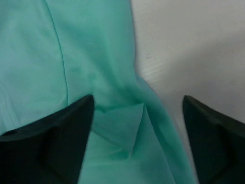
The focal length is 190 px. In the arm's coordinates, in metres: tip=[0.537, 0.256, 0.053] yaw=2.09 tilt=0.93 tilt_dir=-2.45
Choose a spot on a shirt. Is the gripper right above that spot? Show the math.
Shirt: at (83, 35)
Going straight down, the gripper lands at: (142, 93)
Offset right in the image ≈ -0.064 m
Offset up in the image ≈ 0.061 m
Image right, in the arm's axes = (cos(yaw), sin(yaw)) = (cos(2.09), sin(2.09)) = (-0.496, 0.868)
Image up, in the arm's axes = (-sin(yaw), cos(yaw)) = (-0.868, -0.496)
Move = offset right × image right + offset up × image up = -0.064 × (-0.496, 0.868) + 0.061 × (-0.868, -0.496) = (-0.021, -0.086) m
Target = tip + move = (0.537, 0.256) + (-0.021, -0.086) = (0.516, 0.170) m
Length of the move = √((-0.021)² + (-0.086)²) = 0.089 m
Lined up (within 0.02 m)? 0.089 ≥ 0.02, so no
